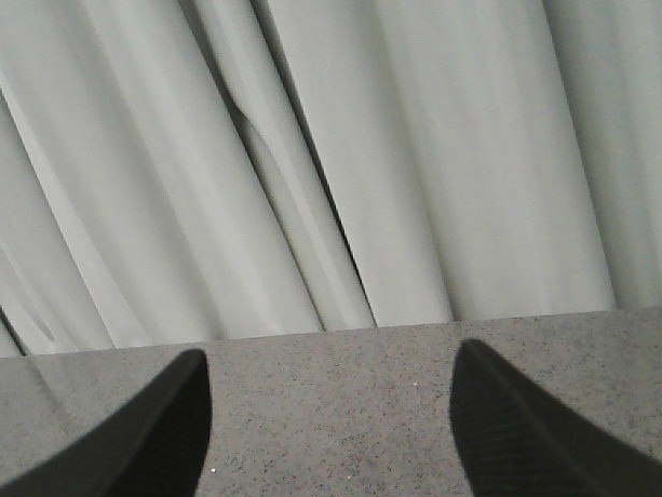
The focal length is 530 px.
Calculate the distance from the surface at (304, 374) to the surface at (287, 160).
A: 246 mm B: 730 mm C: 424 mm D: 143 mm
A
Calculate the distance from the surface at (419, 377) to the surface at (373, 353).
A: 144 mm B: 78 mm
B
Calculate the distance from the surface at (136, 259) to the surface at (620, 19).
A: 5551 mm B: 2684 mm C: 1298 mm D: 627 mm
D
